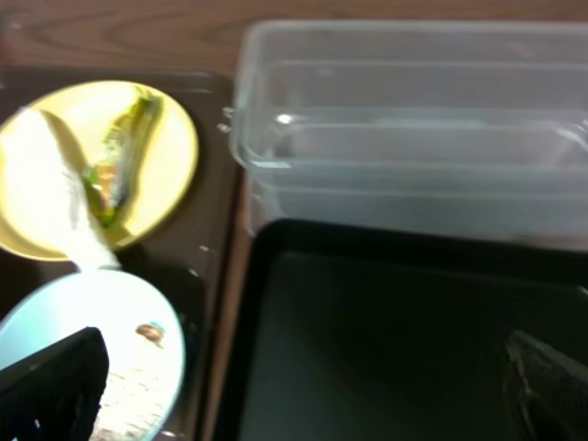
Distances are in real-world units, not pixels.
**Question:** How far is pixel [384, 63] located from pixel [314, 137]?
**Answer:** roughly 0.091 m

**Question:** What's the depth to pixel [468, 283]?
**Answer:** roughly 0.300 m

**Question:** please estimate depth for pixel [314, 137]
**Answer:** roughly 0.369 m

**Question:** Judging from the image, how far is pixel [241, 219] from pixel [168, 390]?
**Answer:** roughly 0.137 m

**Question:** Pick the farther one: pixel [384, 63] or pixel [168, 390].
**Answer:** pixel [384, 63]

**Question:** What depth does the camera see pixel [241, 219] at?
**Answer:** roughly 0.329 m

